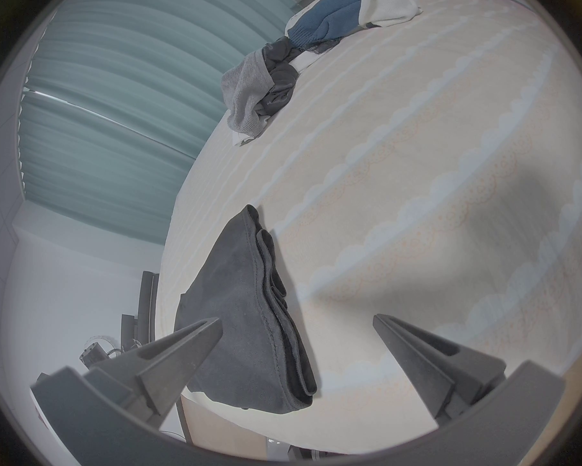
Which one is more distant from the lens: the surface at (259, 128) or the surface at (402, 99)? The surface at (259, 128).
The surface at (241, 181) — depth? About 0.302m.
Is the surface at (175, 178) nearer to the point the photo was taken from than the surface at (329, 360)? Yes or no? No.
